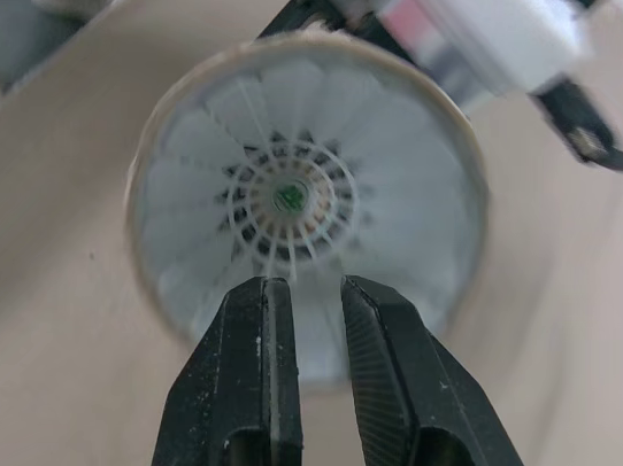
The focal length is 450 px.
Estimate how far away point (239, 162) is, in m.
0.122
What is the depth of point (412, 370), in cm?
6.4
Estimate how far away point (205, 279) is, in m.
0.117
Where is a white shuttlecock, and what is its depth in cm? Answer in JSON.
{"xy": [307, 161], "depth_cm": 12.5}
